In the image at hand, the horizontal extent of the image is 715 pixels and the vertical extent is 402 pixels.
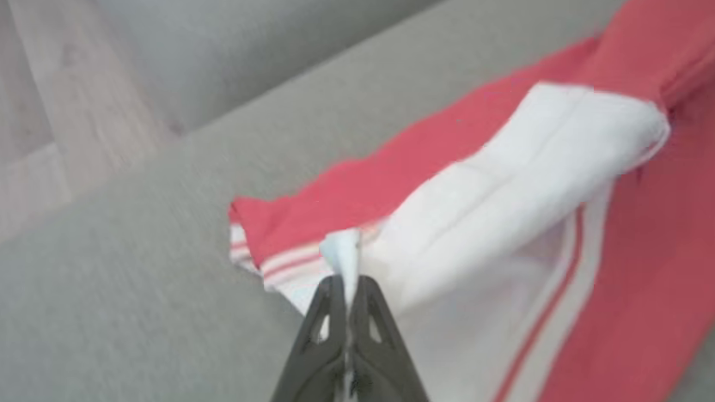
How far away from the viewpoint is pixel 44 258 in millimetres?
241

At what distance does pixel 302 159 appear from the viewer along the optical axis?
10.03 inches

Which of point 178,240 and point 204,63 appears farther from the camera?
point 204,63

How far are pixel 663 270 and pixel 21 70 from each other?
4.971 feet

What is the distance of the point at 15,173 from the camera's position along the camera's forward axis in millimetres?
883

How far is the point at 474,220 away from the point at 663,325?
8.9cm

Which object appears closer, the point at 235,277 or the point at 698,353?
the point at 698,353

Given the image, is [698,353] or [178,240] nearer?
[698,353]

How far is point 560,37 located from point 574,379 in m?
0.23

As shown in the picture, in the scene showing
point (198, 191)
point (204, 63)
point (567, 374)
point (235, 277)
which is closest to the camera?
point (567, 374)

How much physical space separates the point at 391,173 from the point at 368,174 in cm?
1.2

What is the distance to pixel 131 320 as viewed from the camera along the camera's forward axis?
0.20 meters

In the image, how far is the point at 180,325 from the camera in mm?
191

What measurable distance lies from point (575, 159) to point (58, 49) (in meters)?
1.48

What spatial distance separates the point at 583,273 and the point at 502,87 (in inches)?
4.66

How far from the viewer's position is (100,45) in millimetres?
1193

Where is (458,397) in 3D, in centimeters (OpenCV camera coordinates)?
(3.6, 6.9, 14.1)

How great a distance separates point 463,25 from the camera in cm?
32.8

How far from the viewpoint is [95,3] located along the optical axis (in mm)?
1373

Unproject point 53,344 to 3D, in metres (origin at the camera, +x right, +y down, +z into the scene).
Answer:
(-0.154, 0.072, 0.197)

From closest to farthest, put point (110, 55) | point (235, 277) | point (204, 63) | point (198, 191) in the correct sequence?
point (235, 277) < point (198, 191) < point (204, 63) < point (110, 55)

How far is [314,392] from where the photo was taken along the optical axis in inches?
2.70

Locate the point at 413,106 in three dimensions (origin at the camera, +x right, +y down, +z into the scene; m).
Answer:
(0.034, -0.057, 0.268)
